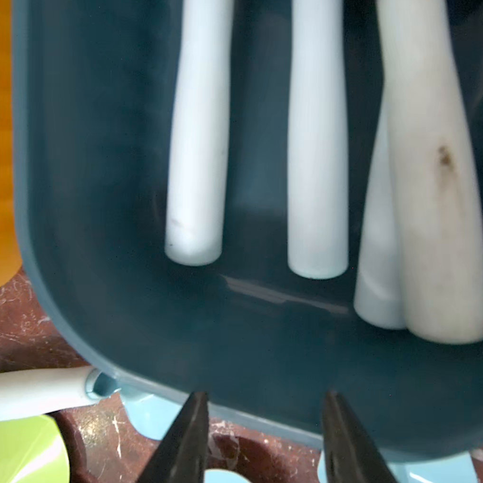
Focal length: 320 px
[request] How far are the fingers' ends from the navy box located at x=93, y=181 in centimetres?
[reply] About 10.0 cm.
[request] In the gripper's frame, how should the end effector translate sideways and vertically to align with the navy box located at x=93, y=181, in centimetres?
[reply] Left 6.9 cm, then up 4.4 cm.
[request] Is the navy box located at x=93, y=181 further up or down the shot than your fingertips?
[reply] Up.
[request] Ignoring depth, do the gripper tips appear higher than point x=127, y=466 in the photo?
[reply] Yes.
